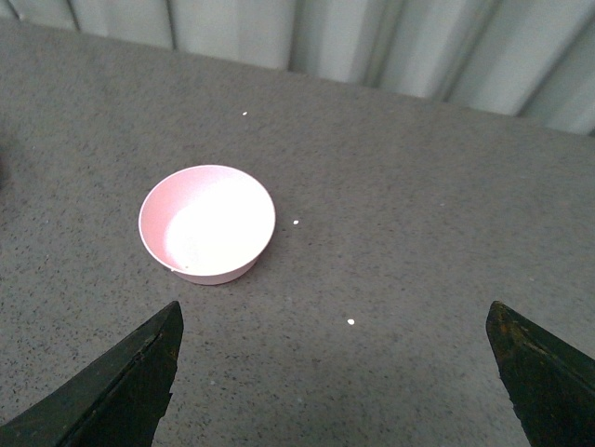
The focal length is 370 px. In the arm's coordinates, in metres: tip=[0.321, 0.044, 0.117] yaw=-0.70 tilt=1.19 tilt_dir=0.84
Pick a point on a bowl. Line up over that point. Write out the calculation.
Bowl: at (207, 218)
Where the gripper would land: (280, 441)
Error right in the picture ≈ -0.084 m
Error up in the picture ≈ 0.200 m
Picture right, in the arm's axes = (cos(yaw), sin(yaw)) = (cos(-0.70), sin(-0.70)) = (0.765, -0.644)
Picture up, in the arm's axes = (-sin(yaw), cos(yaw)) = (0.644, 0.765)
Move = error right × picture right + error up × picture up = -0.084 × (0.765, -0.644) + 0.200 × (0.644, 0.765) = (0.065, 0.207) m
Target = tip + move = (0.321, 0.044) + (0.065, 0.207) = (0.386, 0.251) m
Length of the move = √(0.065² + 0.207²) = 0.217 m
Lined up to begin with (within 0.02 m)? 0.217 ≥ 0.02, so no
